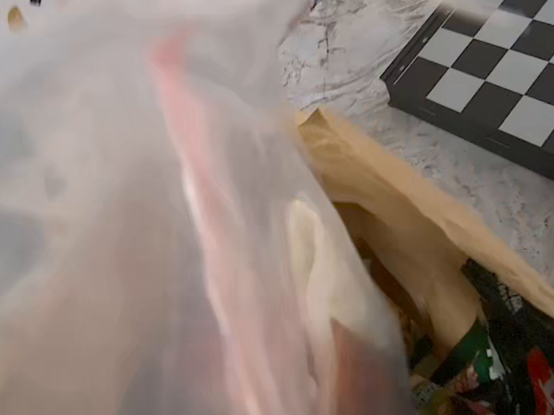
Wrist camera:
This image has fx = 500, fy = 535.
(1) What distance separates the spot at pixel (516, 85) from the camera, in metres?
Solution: That's 0.449 metres.
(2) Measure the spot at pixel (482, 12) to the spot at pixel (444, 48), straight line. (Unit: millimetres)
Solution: Approximately 54 millimetres.
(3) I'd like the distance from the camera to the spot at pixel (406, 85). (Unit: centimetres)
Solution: The spot at pixel (406, 85) sits about 50.2 centimetres away.
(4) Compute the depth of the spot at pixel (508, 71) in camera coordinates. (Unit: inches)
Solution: I'd estimate 18.1 inches.
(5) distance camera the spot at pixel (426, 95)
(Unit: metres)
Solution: About 0.486 metres from the camera.
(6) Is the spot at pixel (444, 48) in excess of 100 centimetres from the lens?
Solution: no
